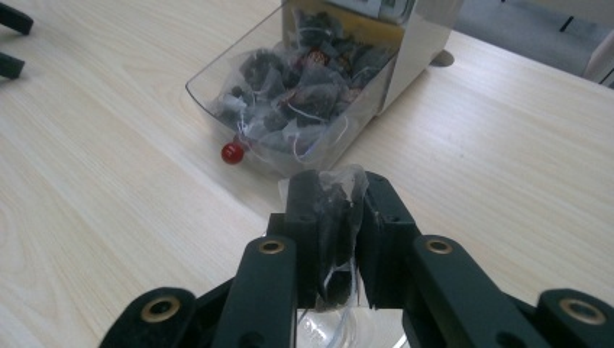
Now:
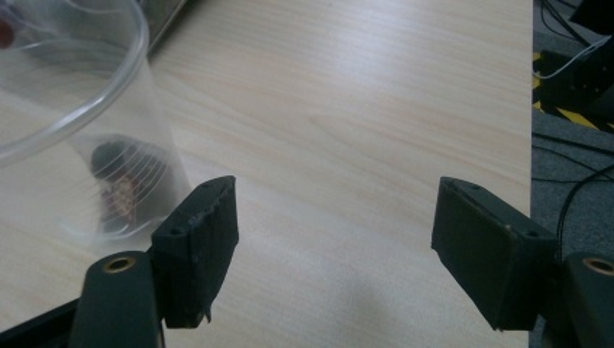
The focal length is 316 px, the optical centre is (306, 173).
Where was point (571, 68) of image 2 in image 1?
out of view
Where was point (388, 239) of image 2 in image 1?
out of view
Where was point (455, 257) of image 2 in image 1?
on the gripper
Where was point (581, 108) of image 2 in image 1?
out of view
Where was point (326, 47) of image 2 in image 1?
[455, 198]
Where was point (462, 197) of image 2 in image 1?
on the gripper
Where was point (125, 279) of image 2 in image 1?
on the gripper
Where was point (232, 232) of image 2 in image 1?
on the gripper
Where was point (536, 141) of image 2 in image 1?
out of view
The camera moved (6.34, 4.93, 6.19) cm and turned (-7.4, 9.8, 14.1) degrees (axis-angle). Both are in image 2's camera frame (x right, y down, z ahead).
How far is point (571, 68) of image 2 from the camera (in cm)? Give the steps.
In image 1: out of view, so can't triangulate
Estimated depth ≈ 121.3 cm
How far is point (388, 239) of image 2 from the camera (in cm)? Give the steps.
In image 1: out of view, so can't triangulate
Estimated depth ≈ 15.4 cm
